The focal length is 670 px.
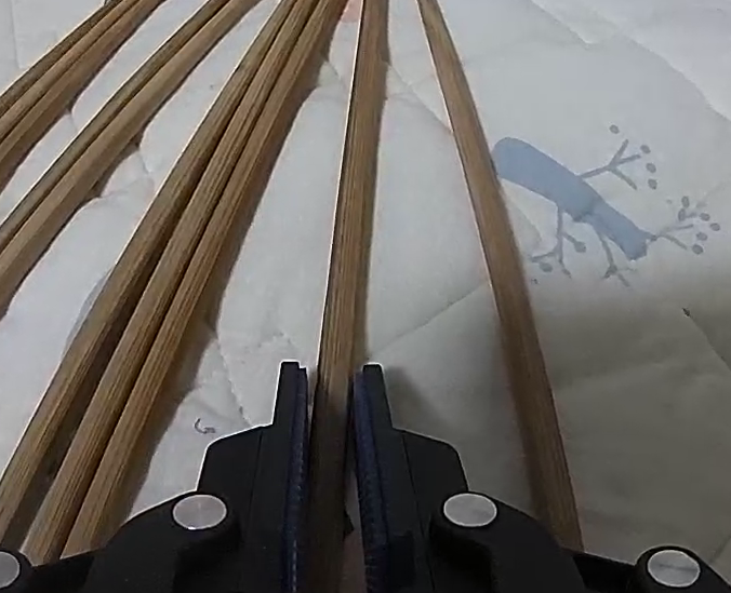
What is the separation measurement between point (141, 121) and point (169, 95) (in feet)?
0.045

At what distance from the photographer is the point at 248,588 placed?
0.228 feet

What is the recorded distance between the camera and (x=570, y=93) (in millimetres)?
178

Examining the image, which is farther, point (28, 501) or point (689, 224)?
point (689, 224)

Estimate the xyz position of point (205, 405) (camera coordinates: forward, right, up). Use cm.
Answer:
(13.1, -3.2, -2.2)

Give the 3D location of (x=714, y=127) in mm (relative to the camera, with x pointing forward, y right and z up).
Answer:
(170, 102, 46)

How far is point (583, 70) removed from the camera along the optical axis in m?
0.184

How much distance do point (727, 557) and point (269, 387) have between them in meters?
0.098

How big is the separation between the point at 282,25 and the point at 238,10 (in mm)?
21

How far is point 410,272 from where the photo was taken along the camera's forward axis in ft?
0.484

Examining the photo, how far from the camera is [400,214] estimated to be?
15.7cm

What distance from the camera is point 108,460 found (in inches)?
4.63

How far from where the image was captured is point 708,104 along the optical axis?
6.93 inches

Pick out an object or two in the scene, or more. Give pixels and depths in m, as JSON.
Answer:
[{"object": "chopstick", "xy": [362, 155], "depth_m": 0.163}]

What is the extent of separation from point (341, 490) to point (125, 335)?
55 mm

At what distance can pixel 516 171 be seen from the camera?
0.535ft

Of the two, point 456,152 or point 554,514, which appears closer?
point 554,514
